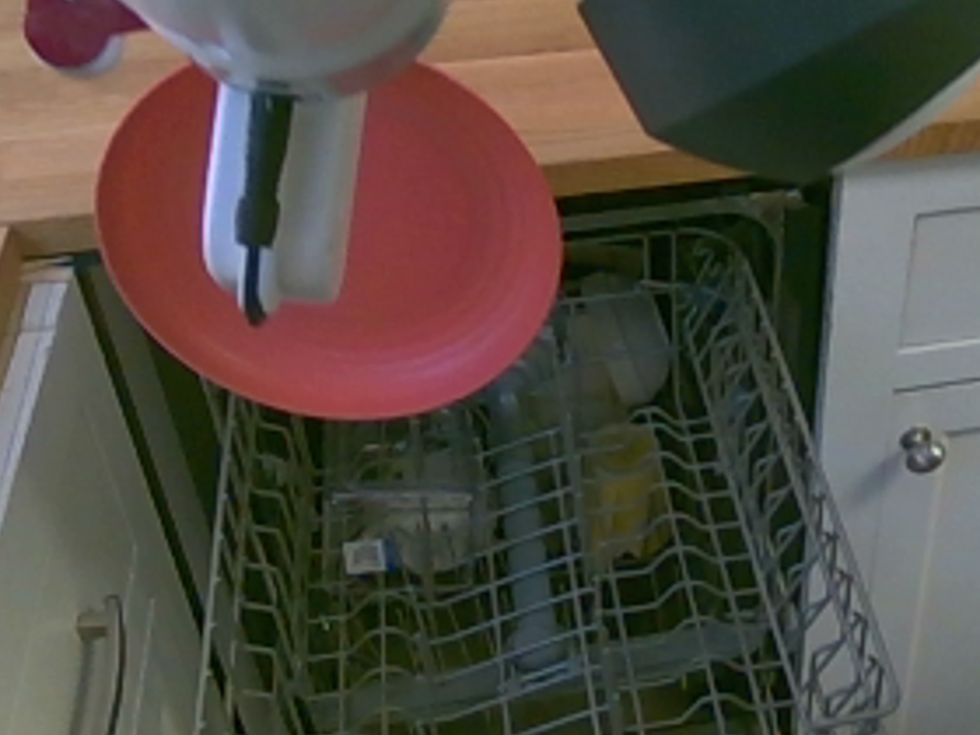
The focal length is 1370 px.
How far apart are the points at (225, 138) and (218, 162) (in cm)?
0.7
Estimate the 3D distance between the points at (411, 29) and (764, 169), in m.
0.11
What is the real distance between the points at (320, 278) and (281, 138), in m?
0.06
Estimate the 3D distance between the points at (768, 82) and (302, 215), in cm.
17.1
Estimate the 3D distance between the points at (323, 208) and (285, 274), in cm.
2.3
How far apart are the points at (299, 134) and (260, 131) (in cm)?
1.9
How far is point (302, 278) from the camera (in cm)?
39.7
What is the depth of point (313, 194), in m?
0.39
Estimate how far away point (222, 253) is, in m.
0.39
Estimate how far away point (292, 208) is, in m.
0.39
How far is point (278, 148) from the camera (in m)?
0.37
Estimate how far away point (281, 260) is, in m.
0.39
